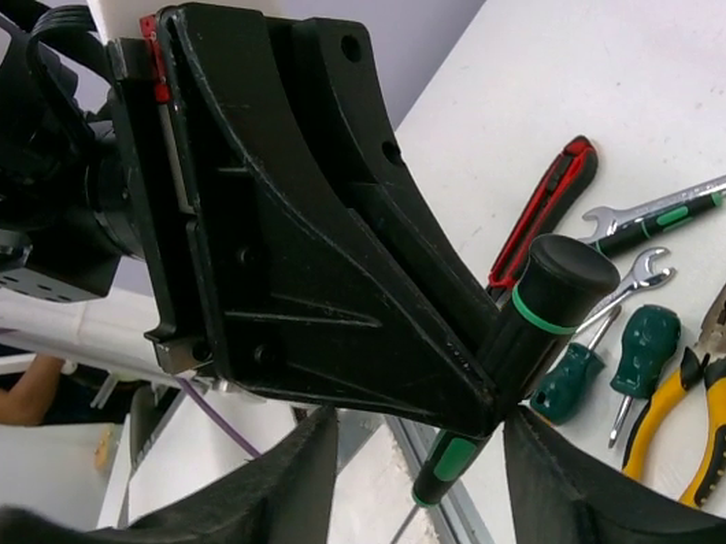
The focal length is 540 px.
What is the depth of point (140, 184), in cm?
14.4
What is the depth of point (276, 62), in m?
0.137
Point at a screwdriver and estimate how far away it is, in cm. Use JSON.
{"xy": [652, 335], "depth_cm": 33.5}
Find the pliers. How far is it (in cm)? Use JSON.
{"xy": [710, 362], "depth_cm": 32.1}
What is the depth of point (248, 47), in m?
0.132
